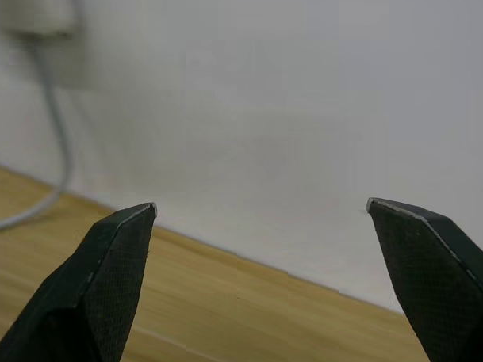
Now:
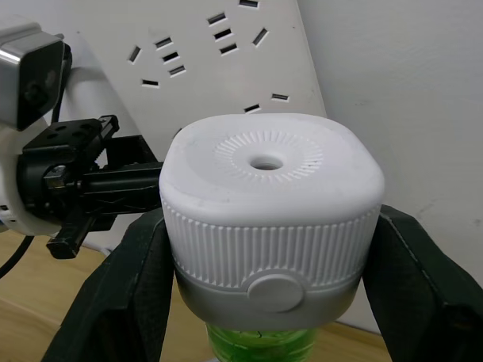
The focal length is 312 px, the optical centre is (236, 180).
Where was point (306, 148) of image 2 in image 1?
out of view
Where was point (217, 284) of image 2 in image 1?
out of view
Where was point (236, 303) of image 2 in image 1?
out of view
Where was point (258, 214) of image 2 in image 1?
out of view
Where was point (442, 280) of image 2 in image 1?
on the gripper
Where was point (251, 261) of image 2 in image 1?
out of view
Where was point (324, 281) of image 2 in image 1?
out of view
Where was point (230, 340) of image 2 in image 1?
out of view
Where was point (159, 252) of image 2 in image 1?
on the gripper
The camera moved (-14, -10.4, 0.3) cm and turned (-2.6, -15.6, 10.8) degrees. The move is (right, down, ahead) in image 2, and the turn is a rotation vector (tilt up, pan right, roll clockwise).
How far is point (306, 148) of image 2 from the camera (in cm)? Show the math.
In image 1: out of view, so can't triangulate
Depth by eye ≈ 8.7 cm
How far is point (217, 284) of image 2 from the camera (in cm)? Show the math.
In image 1: out of view, so can't triangulate
Depth by eye ≈ 7.4 cm
